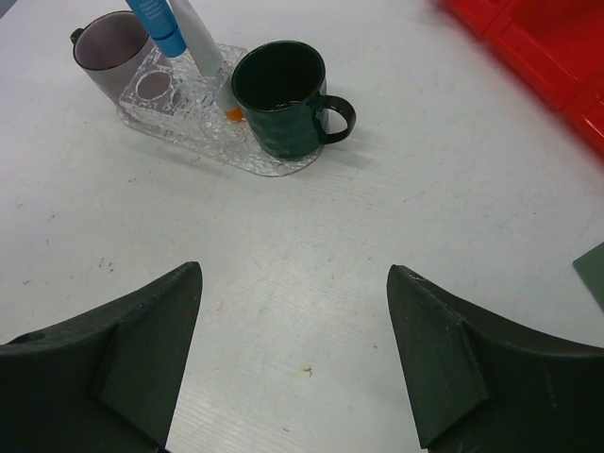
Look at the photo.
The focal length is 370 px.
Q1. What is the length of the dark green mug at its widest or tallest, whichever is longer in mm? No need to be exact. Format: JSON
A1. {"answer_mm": 114}

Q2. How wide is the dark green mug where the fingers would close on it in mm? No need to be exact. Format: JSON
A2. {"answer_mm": 81}

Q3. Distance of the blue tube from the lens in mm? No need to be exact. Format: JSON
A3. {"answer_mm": 320}

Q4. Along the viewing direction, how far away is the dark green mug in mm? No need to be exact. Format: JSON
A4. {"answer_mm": 396}

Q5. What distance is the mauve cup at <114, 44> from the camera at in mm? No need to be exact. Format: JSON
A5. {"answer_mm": 439}

